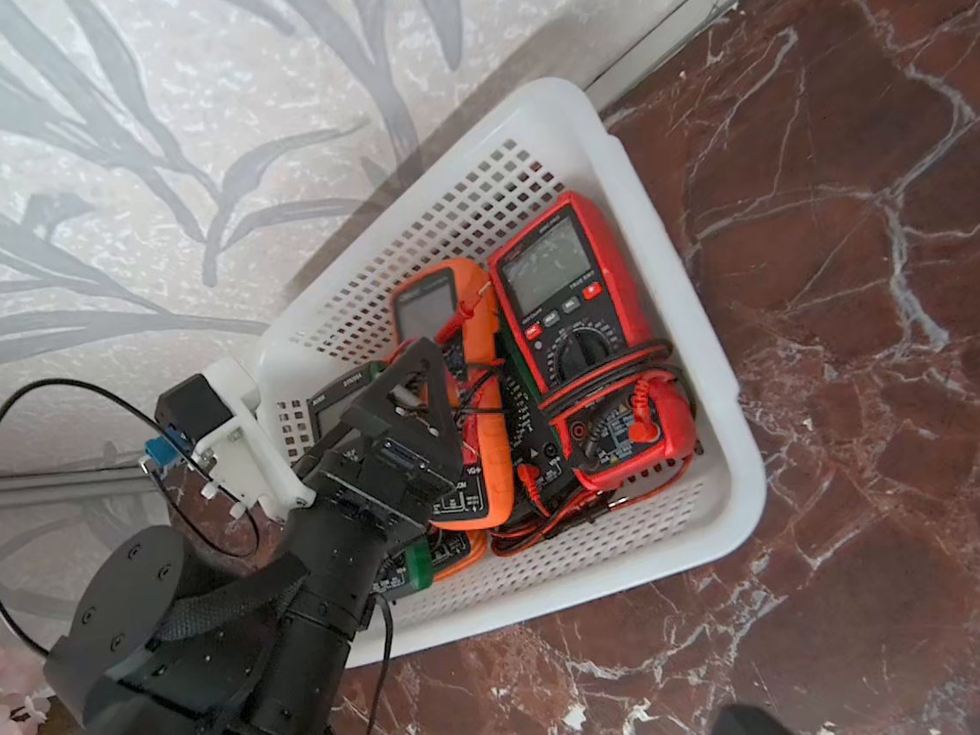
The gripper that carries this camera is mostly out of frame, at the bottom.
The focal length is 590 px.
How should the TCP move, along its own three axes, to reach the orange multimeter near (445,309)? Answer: The hand-frame displacement from the fingertips to the orange multimeter near (445,309) is 0.3 inches to the right, 1.8 inches down and 12.9 inches forward.
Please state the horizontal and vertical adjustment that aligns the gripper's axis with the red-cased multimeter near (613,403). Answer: Go 4.2 inches to the right and 2.9 inches down.
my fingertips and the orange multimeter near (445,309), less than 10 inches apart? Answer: No.
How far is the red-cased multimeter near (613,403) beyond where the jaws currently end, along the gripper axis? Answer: 9.8 inches or so.
